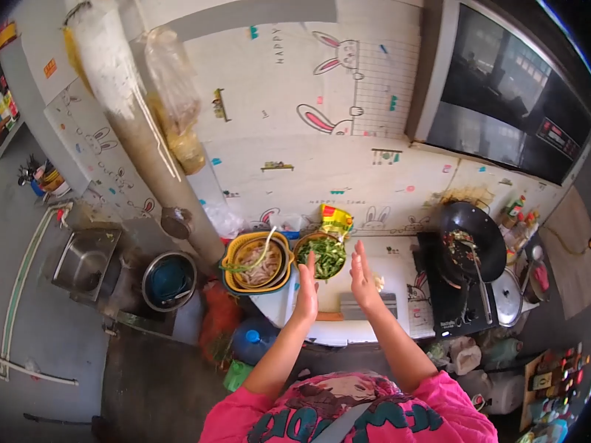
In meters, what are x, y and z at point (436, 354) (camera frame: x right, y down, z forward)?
(0.884, 0.788, 1.021)

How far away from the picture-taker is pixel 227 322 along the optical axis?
1.165 m

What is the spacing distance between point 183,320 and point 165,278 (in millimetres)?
256

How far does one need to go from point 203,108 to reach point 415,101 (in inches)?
20.30

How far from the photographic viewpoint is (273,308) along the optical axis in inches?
29.60

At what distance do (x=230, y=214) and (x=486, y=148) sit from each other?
1.978 metres

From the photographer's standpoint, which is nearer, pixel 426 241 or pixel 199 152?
pixel 199 152

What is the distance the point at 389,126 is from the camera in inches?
20.69

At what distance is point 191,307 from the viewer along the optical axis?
3.662 feet

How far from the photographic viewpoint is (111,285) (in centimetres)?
90.2

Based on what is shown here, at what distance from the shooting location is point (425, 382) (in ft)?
0.869

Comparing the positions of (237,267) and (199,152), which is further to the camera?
(237,267)

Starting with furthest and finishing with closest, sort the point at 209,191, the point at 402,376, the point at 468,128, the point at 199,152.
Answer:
the point at 468,128
the point at 209,191
the point at 199,152
the point at 402,376

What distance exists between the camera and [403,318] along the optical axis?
68.9 cm

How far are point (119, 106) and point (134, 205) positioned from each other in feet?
2.180

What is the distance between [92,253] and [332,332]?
4.509 ft

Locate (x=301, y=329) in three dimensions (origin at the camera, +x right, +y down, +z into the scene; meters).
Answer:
(0.013, 0.187, 0.366)

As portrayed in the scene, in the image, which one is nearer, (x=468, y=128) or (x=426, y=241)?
(x=426, y=241)

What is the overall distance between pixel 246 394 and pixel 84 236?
1.463 meters

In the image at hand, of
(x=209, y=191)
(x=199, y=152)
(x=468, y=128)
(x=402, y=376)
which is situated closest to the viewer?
(x=402, y=376)

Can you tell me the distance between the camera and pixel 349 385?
1.135 ft

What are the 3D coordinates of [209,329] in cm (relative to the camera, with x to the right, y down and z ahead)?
(-47.5, 60.2, 110.4)

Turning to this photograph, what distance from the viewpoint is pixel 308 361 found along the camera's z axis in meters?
1.191
